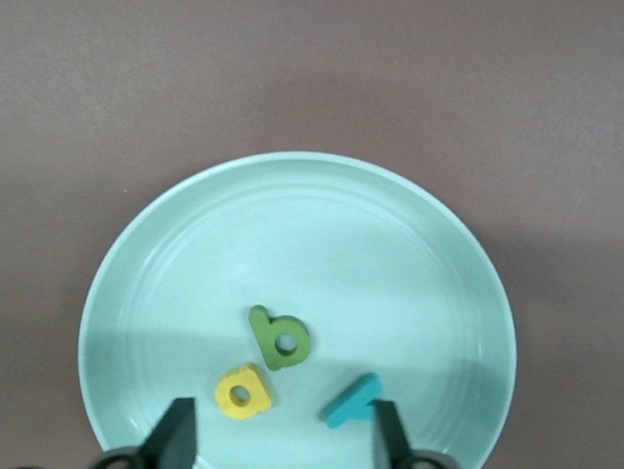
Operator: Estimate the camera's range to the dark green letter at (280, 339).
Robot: About 22.9 cm
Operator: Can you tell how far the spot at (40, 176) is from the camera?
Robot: About 22.5 cm
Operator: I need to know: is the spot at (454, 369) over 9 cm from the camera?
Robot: Yes
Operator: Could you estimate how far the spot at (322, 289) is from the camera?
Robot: About 22.5 cm
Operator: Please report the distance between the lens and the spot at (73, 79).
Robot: About 21.8 cm
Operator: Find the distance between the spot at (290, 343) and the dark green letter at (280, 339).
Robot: About 0.5 cm
